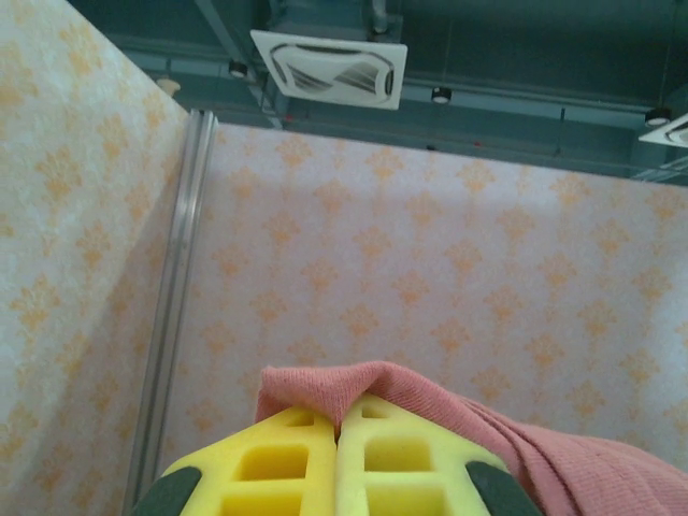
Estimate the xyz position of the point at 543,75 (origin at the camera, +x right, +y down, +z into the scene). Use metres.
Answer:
(1.464, -1.311, 2.998)

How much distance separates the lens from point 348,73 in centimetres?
282.4

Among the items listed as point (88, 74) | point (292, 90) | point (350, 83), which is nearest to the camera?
point (88, 74)

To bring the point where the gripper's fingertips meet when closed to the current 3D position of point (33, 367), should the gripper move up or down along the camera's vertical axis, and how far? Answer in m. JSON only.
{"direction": "down", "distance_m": 0.070}

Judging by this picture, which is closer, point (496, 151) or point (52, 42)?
point (52, 42)

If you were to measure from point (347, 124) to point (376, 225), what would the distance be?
3022 mm

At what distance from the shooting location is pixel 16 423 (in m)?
0.395

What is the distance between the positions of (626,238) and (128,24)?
411.4cm

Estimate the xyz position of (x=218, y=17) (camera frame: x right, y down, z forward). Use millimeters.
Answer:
(-808, -1626, 2825)

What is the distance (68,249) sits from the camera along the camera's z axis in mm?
430

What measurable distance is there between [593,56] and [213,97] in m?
3.046

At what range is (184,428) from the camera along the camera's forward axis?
66.0 centimetres

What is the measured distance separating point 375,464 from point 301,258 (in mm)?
597

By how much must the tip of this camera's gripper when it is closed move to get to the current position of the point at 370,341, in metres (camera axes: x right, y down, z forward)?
(0.048, 0.092, 0.560)

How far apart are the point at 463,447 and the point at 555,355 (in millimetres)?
658

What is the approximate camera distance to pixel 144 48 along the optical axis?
11.987 ft

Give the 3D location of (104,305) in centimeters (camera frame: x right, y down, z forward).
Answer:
(-28.2, 5.6, 50.6)

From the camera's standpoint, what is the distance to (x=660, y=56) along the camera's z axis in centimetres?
291.7

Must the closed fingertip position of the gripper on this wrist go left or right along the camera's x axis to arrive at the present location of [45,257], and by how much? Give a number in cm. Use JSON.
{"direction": "left", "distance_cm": 28.1}

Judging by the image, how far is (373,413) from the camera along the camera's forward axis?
0.082 metres

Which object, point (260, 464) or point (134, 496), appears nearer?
point (260, 464)

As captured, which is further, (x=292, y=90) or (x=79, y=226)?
(x=292, y=90)

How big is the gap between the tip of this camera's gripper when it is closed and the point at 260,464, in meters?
0.026

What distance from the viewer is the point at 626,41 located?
2.935 m

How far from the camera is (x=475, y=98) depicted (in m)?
3.303

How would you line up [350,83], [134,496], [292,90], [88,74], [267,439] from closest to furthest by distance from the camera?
[267,439], [88,74], [134,496], [350,83], [292,90]

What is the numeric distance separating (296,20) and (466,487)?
3.004 m
